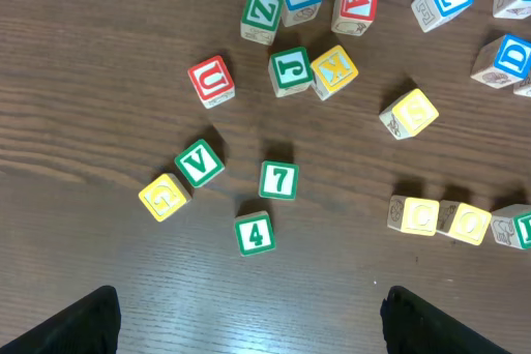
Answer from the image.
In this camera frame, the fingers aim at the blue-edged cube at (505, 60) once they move up.
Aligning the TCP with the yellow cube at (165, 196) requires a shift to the left.
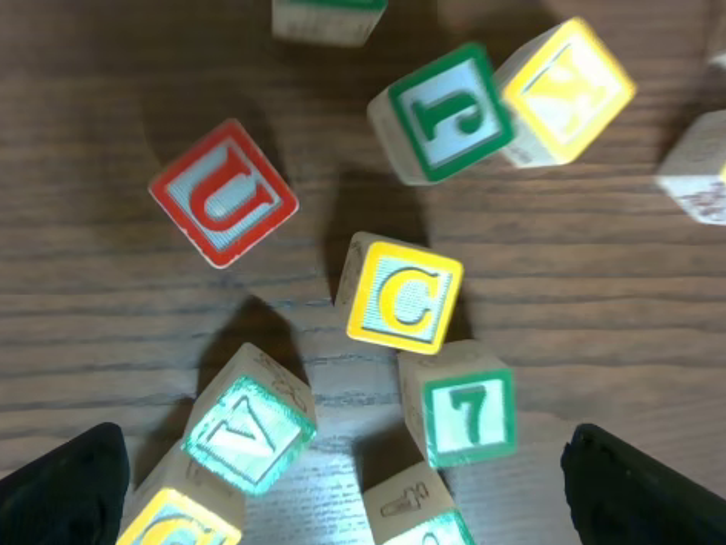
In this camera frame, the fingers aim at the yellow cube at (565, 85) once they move up.
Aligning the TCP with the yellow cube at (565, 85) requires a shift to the right.
